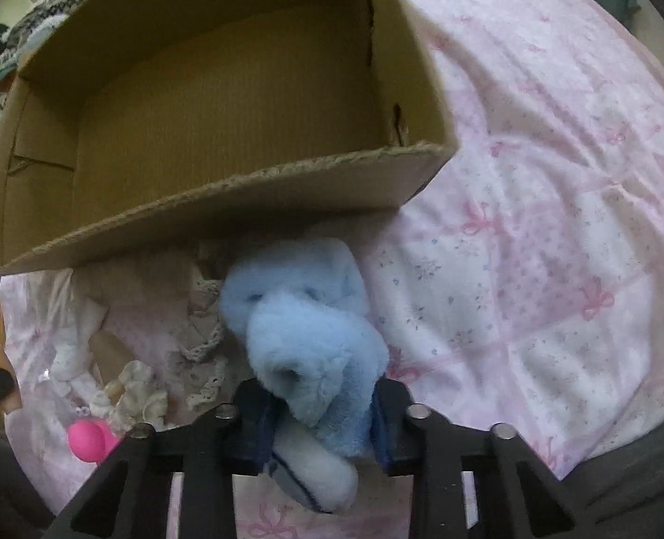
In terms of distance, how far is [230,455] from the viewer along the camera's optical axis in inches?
2.39

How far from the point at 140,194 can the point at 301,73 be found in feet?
0.46

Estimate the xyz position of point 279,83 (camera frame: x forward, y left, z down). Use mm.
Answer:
(157, 33, -122)

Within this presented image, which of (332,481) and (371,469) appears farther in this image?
(371,469)

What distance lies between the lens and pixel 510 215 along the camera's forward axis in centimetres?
13.4

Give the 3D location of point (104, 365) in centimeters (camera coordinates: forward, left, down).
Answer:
(13.7, 14.9, 6.1)

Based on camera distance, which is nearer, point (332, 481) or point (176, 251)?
point (332, 481)

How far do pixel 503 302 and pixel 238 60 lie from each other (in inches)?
8.98

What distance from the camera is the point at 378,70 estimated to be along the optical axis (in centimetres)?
12.0

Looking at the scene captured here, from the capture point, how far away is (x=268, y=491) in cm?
10.2

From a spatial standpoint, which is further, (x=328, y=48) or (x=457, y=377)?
(x=328, y=48)

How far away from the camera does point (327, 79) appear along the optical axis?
15.4 centimetres

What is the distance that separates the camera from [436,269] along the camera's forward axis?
5.11 inches

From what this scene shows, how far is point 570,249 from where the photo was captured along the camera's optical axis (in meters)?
0.12

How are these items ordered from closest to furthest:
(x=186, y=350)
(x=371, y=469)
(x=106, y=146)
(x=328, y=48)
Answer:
(x=371, y=469) → (x=186, y=350) → (x=328, y=48) → (x=106, y=146)

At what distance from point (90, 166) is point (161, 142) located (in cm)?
9.4

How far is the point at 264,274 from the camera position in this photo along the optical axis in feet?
0.30

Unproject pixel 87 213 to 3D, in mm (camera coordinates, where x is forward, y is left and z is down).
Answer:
(179, 209, -53)

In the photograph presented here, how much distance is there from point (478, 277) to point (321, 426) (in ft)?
0.32

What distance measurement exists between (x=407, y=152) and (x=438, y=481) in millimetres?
74

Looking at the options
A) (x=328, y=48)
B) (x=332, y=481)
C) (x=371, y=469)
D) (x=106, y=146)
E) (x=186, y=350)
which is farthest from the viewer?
(x=106, y=146)

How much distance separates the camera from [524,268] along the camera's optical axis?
12.7 centimetres

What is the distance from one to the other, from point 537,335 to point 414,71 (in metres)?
0.13
